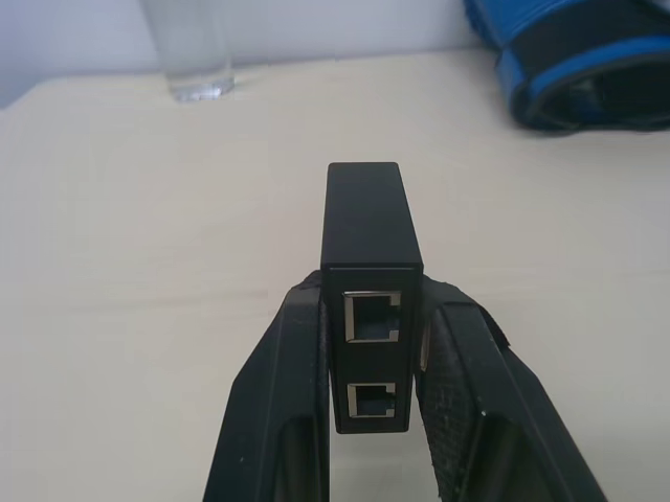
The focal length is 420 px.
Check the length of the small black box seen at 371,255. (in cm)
6.8 cm.

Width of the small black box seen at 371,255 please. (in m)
0.019 m.

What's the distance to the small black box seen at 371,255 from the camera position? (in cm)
7.9 cm.

